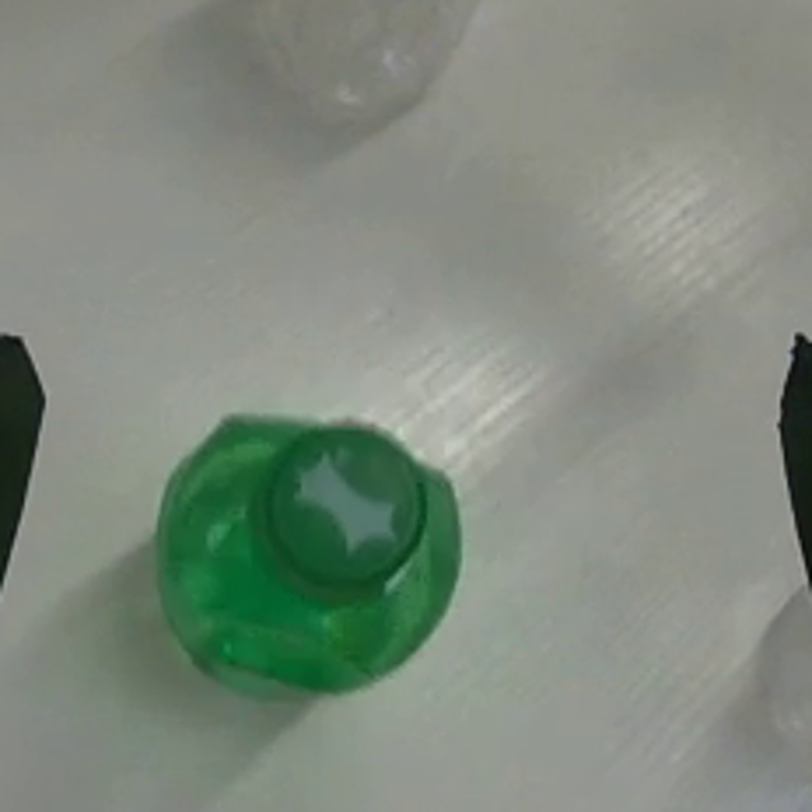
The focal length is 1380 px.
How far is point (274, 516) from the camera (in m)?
0.233
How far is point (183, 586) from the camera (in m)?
0.281
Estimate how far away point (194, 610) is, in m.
0.281
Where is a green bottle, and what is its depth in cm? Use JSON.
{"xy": [309, 537], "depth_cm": 23.2}
